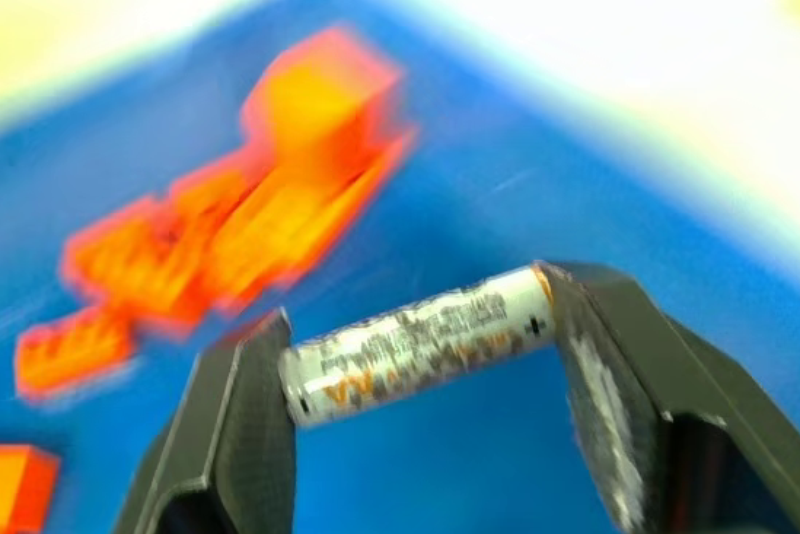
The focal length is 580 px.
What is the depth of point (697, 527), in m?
0.064
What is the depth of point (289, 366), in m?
0.094
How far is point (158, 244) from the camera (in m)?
0.163
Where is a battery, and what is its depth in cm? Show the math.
Location: (418, 345)
Edges: (284, 394), (552, 299)
Apparent size = sqrt((552 - 284)^2 + (394 - 299)^2) = 284 px
Actual size: about 4.6 cm
Depth = focal length * actual size / apparent size = 580 * 4.6 / 284 = 9.4 cm
